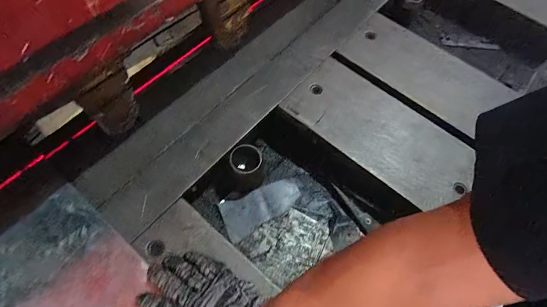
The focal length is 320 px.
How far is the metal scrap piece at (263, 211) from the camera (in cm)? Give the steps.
Opposite edges: (223, 222), (300, 192)
Real size ≈ 15.4 cm
Apparent size = √((300 − 223)² + (222 − 192)²) = 83 px
Depth = focal length × real size ÷ apparent size = 320 × 15.4 ÷ 83 = 59.4 cm
